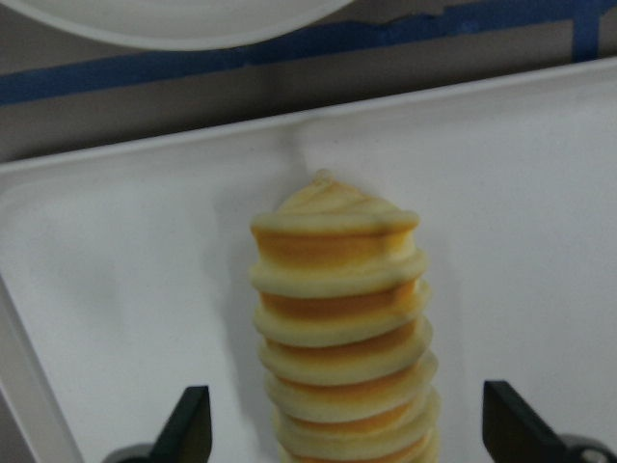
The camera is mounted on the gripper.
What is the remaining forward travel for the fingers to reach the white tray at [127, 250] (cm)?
2.2 cm more.
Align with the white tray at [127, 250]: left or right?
Going by the photo, left.
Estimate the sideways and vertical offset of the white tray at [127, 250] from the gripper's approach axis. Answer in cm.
It's 8.4 cm left and 4.8 cm up in the gripper's frame.
